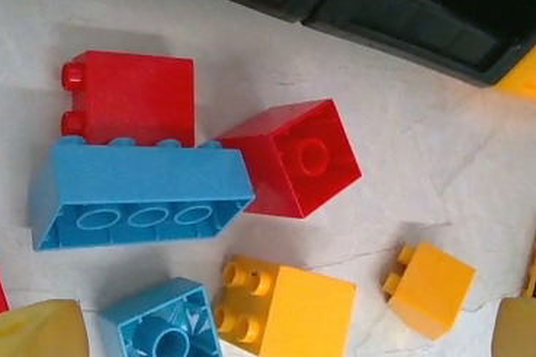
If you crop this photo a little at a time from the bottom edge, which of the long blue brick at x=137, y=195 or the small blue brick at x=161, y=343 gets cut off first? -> the small blue brick
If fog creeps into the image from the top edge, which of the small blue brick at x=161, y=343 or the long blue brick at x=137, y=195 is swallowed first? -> the long blue brick
